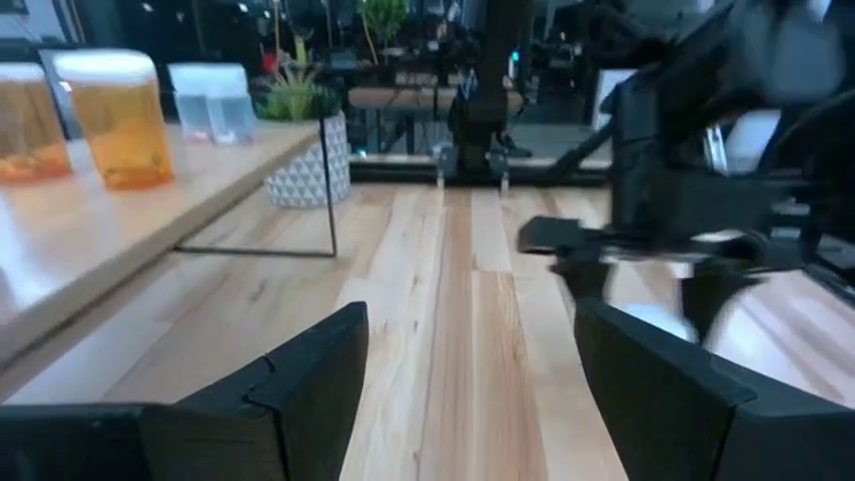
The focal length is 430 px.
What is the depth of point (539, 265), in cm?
48.6
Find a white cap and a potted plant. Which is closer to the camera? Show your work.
White cap: at (99, 66), depth ≈ 24.1 cm
Potted plant: at (298, 100), depth ≈ 59.9 cm
Comparison: 24.1 < 59.9
Closer to the camera: white cap
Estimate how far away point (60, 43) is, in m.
2.95
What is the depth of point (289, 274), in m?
0.46
